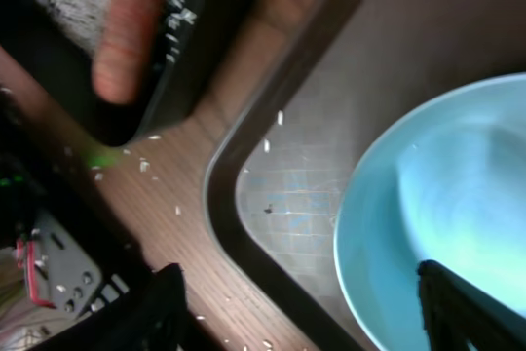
(1) What 3D move, in the hand's own frame, puts the fingertips on the carrot?
Solution: left: 3.8 in, up: 2.2 in, forward: 4.3 in
